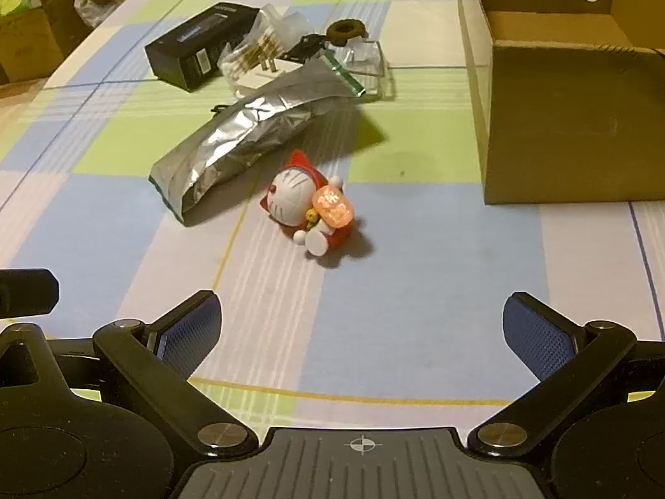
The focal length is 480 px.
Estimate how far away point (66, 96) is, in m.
0.555
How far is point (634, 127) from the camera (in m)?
0.276
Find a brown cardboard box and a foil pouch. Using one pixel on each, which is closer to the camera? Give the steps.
Brown cardboard box: at (637, 91), depth: about 25.7 cm
Foil pouch: at (275, 111), depth: about 35.5 cm
Comparison: 25.7 < 35.5
Closer: brown cardboard box
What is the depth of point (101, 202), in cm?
39.2
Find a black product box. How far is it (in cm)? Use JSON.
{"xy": [183, 57], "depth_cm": 48.7}
